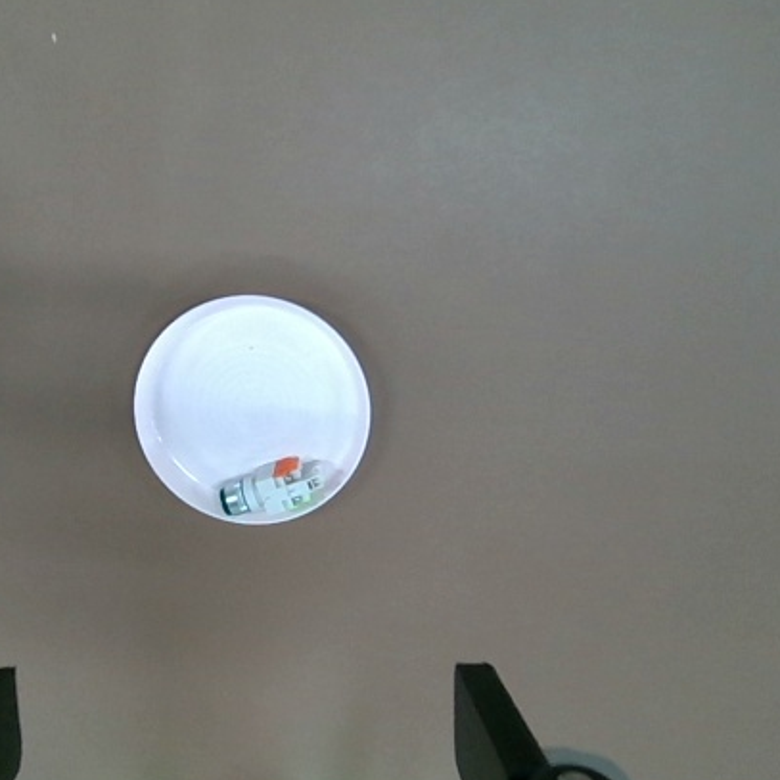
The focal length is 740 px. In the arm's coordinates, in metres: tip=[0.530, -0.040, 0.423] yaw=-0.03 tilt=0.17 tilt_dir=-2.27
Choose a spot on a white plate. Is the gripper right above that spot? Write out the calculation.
White plate: pixel (250, 382)
Where the gripper would land: (324, 350)
Gap right in the picture ≈ -0.058 m
Gap up in the picture ≈ -0.026 m
Picture right, in the arm's axes = (cos(yaw), sin(yaw)) = (cos(-0.03), sin(-0.03)) = (1.000, -0.030)
Picture up, in the arm's axes = (-sin(yaw), cos(yaw)) = (0.030, 1.000)
Move = gap right · picture right + gap up · picture up = -0.058 · (1.000, -0.030) + (-0.026) · (0.030, 1.000) = (-0.059, -0.024) m
Target = tip + move = (0.530, -0.040) + (-0.059, -0.024) = (0.471, -0.064) m
Distance to move = √((-0.059)² + (-0.024)²) = 0.064 m
Lined up (within 0.02 m)? 0.064 ≥ 0.02, so no
